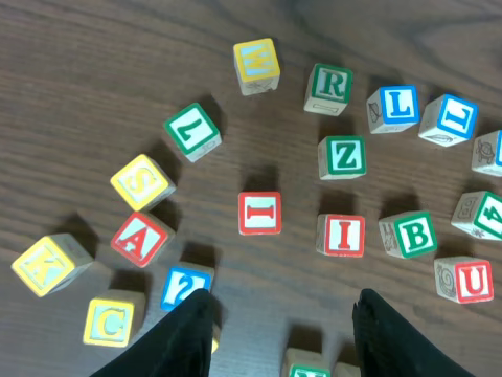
[request] What is the forward (approach-axis) distance from the jaw tips to the block near (55, 260), in mm? Roughly is fine. Reply in plain English.
[reply] The axial distance from the jaws to the block near (55, 260) is 112 millimetres.
[request] Tell me how far the end effector's fingertips are from the red-bordered cube near (260, 221). I need it in mm. Roughly is fine. Reply in plain English.
[reply] The gap from the gripper tips to the red-bordered cube near (260, 221) is around 151 millimetres.
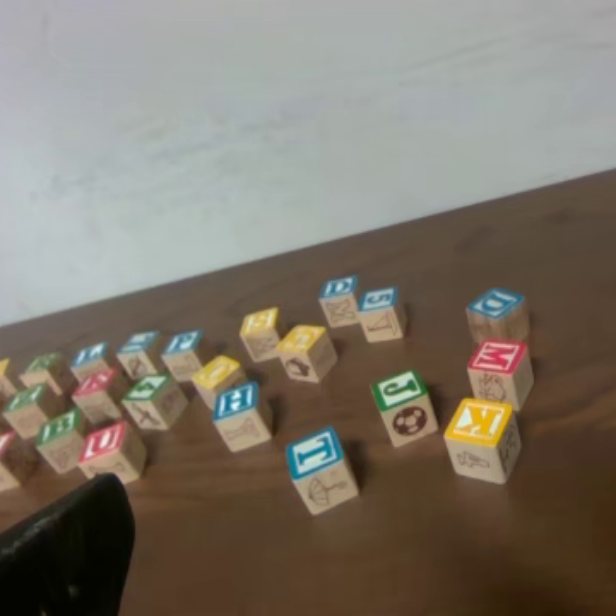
[request] What is the forward (approach-axis) distance from the jaw tips to the block near (479, 435), in mm? Roughly is fine. Reply in plain English.
[reply] The axial distance from the jaws to the block near (479, 435) is 163 millimetres.
[request] Tell me how far the end effector's fingertips are from the small pale wooden cube near (308, 356). I need it in mm. Roughly is fine. Reply in plain English.
[reply] The gap from the gripper tips to the small pale wooden cube near (308, 356) is around 316 millimetres.
